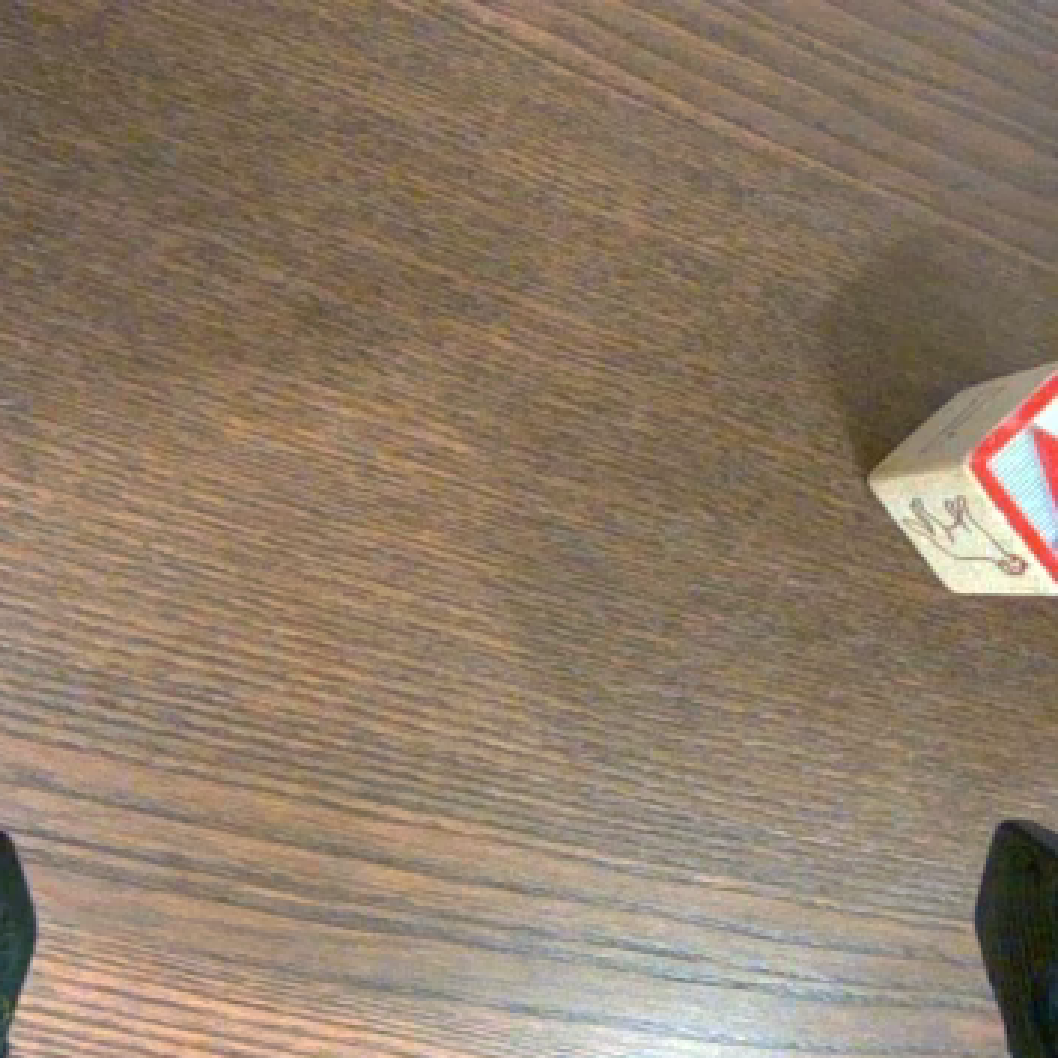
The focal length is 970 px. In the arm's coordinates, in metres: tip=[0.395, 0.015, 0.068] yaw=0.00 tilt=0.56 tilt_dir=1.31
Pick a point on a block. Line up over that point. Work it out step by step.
Block: at (1023, 481)
Where the gripper would land: (435, 762)
Offset right in the image ≈ 0.094 m
Offset up in the image ≈ 0.050 m
Image right, in the arm's axes = (cos(yaw), sin(yaw)) = (cos(0.00), sin(0.00)) = (1.000, 0.000)
Image up, in the arm's axes = (-sin(yaw), cos(yaw)) = (0.000, 1.000)
Move = offset right · image right + offset up · image up = 0.094 · (1.000, 0.000) + 0.050 · (0.000, 1.000) = (0.094, 0.050) m
Goal = tip + move = (0.395, 0.015) + (0.094, 0.050) = (0.489, 0.065) m
Distance to move = √(0.094² + 0.050²) = 0.106 m
Lined up already (within 0.02 m)? 0.106 ≥ 0.02, so no
